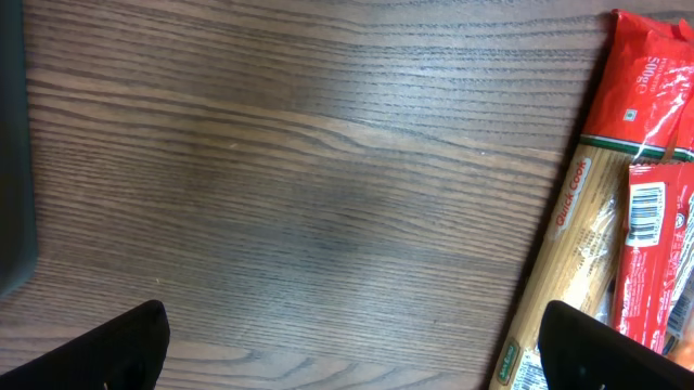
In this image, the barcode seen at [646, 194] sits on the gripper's right.
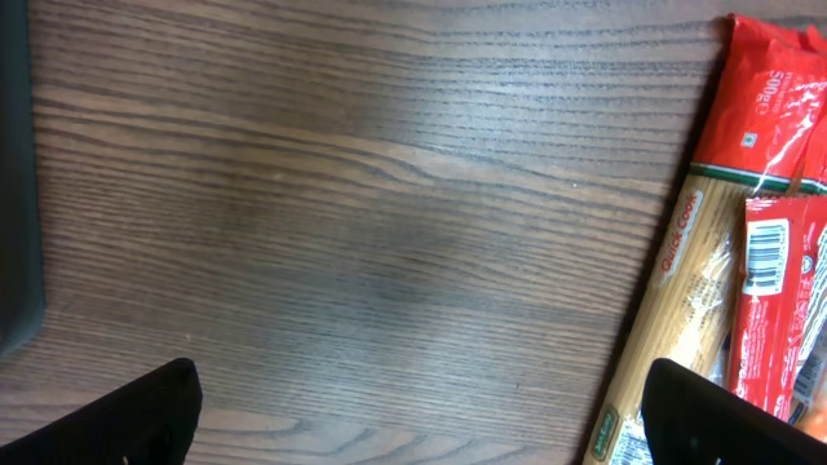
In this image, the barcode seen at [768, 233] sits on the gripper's right.
